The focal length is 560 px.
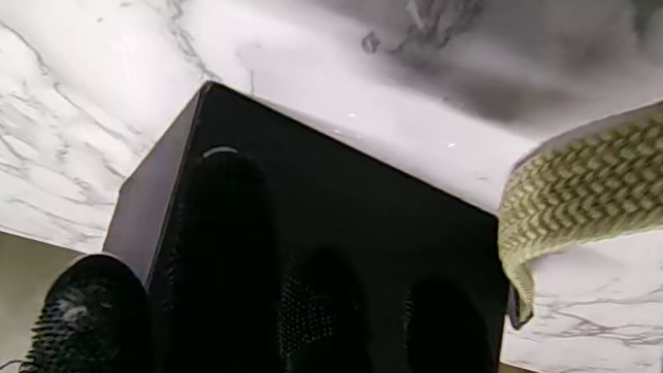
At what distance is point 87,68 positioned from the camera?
0.645 feet

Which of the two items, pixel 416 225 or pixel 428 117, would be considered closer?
pixel 428 117

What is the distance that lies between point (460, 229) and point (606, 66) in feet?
0.320

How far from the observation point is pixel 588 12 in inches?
5.01

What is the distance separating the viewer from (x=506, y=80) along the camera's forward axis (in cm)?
15.5

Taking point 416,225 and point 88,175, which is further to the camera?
point 88,175

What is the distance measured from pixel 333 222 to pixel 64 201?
226 mm

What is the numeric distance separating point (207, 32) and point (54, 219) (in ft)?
0.978

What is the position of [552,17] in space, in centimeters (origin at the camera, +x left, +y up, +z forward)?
(-4.9, 3.7, 13.1)

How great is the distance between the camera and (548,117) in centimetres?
16.6

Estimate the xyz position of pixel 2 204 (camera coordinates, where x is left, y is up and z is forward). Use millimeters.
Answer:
(228, -14, 395)

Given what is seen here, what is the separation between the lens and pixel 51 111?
235mm

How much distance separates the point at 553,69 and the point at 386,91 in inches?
1.83

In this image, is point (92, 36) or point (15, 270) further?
point (15, 270)

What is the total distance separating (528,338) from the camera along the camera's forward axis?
0.457 m

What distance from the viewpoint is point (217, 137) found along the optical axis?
18.3cm

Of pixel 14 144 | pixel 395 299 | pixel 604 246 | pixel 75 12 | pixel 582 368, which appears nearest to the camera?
pixel 75 12

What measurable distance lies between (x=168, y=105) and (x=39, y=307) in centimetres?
47.3

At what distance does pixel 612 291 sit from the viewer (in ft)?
0.974

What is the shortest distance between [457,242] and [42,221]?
1.070 ft

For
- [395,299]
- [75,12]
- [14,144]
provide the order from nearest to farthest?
[75,12] < [395,299] < [14,144]

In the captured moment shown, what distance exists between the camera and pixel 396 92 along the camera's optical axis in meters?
0.171

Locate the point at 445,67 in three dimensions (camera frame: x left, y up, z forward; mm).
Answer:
(-30, 31, 155)
